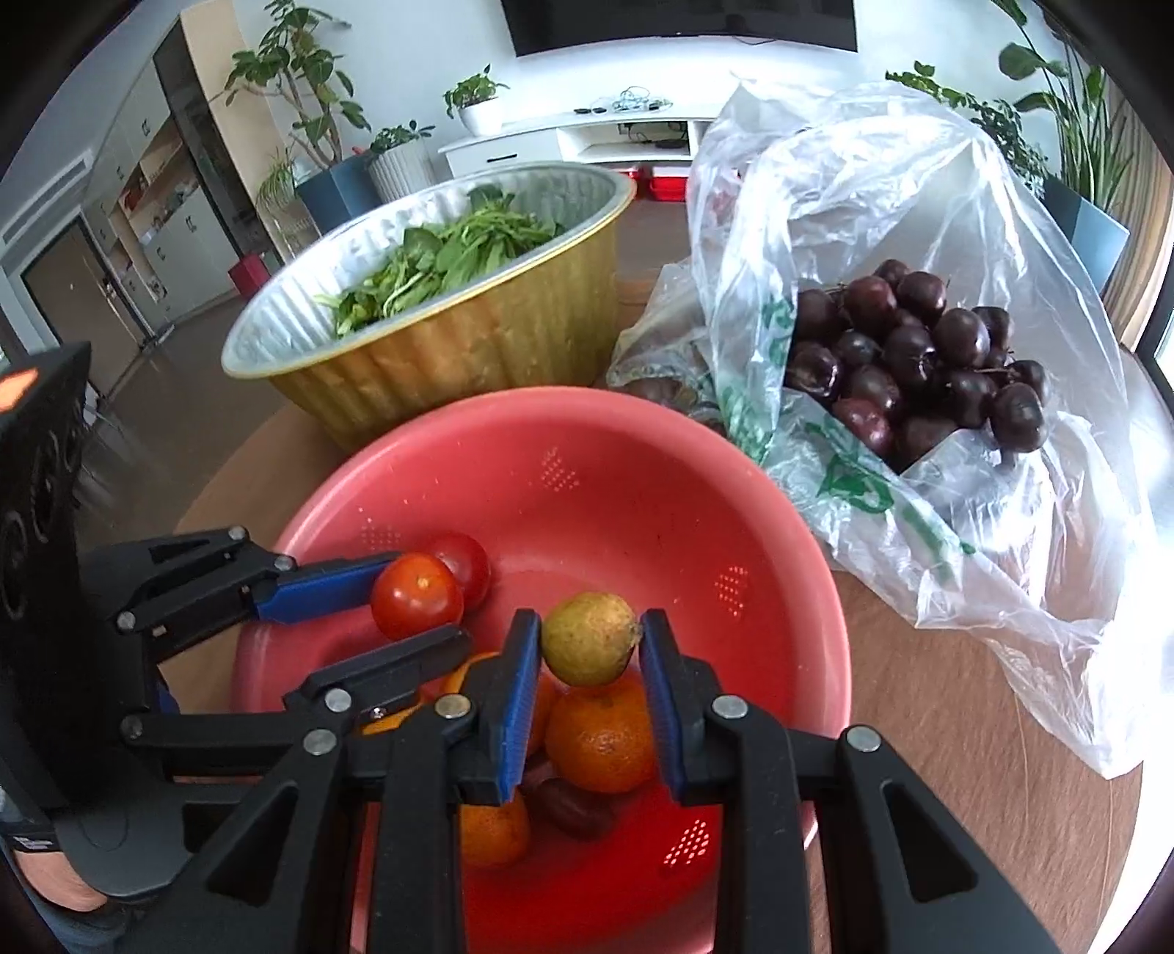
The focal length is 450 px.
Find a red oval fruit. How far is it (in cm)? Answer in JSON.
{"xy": [458, 551], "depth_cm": 16.8}
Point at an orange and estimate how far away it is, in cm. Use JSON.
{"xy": [601, 746], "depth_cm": 11.3}
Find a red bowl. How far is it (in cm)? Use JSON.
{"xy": [580, 488], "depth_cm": 17.2}
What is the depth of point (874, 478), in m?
0.12
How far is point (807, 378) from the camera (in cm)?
16.8
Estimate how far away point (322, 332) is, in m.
0.27
